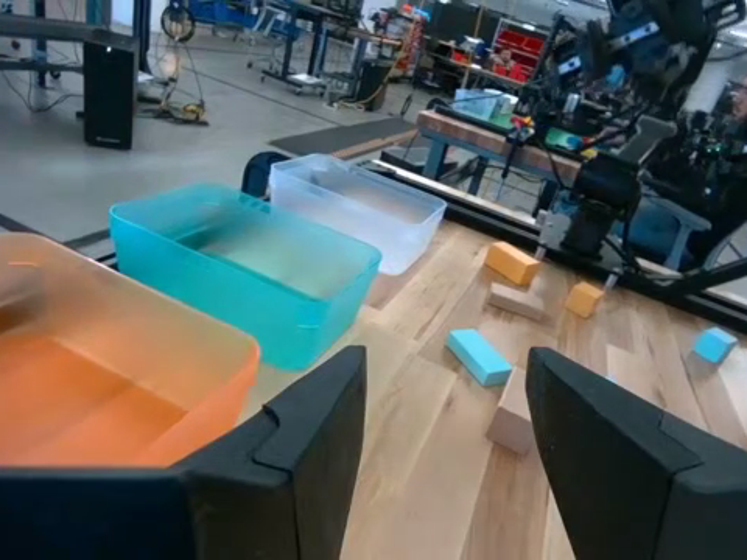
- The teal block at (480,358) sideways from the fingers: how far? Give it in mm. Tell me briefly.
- Roughly 48 millimeters right.
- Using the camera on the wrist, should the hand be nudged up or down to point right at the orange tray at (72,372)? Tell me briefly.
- Down.
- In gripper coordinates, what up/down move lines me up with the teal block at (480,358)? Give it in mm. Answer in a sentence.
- It's 149 millimeters down.
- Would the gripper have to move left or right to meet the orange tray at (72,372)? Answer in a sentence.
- That's left.
